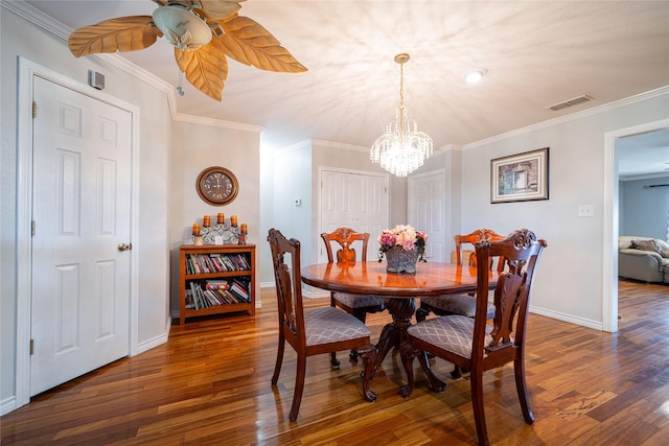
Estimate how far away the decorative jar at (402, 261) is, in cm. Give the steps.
Endpoints: (385, 256), (419, 256)
Physical span ≈ 23.4 cm
Span in the image = 419 − 385 = 34 px
Focal length ≈ 290 px
Distance = focal length × physical span / span in the image = 290 × 23.4 / 34 = 199.6 cm
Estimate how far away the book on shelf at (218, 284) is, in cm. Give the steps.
Endpoints: (205, 285), (229, 285)
Physical span ≈ 26.3 cm
Span in the image = 229 − 205 = 24 px
Distance = focal length × physical span / span in the image = 290 × 26.3 / 24 = 317.8 cm
